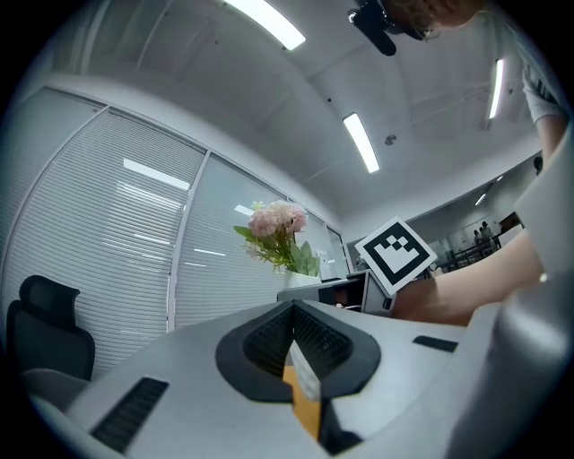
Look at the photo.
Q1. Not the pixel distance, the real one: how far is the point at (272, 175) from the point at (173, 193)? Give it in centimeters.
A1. 126.7 centimeters

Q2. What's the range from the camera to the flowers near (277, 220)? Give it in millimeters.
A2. 192 millimeters

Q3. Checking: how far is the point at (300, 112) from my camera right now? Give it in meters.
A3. 1.776 meters

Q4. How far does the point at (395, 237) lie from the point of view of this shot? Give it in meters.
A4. 0.121 meters

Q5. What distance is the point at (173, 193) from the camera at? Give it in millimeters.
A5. 722 millimeters

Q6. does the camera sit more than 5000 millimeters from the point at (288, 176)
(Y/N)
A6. N

